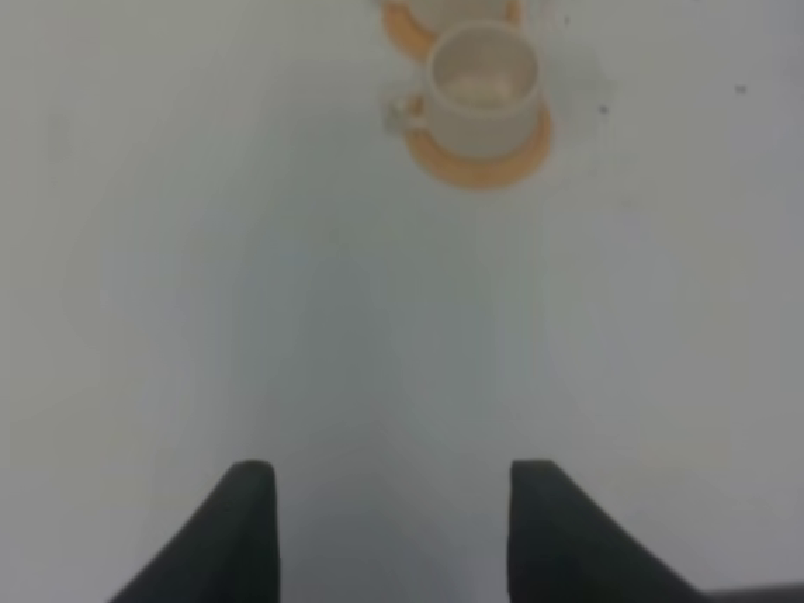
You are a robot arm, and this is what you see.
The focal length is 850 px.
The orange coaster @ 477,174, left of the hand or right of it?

right

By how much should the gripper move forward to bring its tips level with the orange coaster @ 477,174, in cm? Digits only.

21.9

